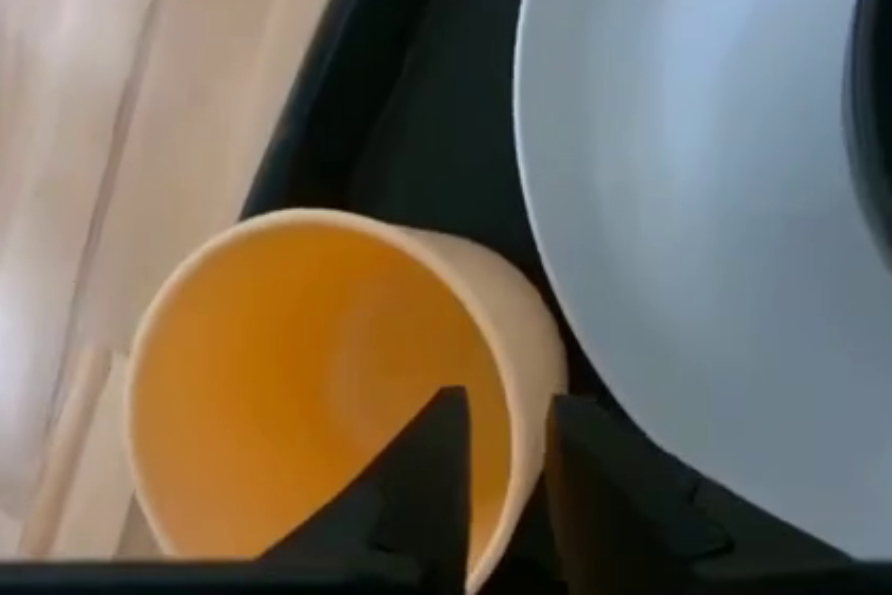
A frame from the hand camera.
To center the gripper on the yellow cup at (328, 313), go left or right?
left
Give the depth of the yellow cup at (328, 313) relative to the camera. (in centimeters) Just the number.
19.7
